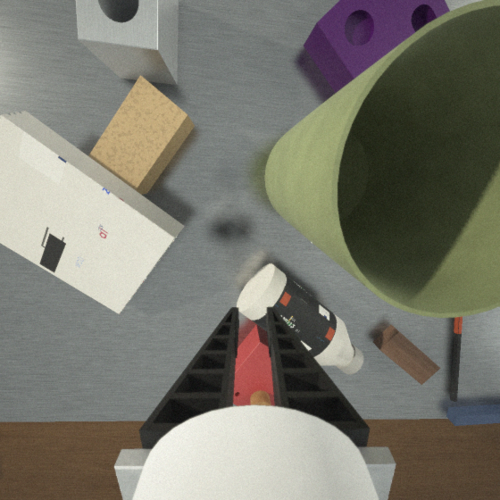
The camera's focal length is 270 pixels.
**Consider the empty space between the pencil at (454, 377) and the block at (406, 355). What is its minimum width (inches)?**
1.0

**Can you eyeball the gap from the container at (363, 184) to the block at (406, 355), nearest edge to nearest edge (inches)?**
5.8

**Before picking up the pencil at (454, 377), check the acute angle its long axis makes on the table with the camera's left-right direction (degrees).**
81

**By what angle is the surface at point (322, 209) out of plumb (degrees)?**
0

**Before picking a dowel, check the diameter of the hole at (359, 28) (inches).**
0.9

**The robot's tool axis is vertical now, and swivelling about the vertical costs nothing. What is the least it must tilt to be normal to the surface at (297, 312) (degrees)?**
25

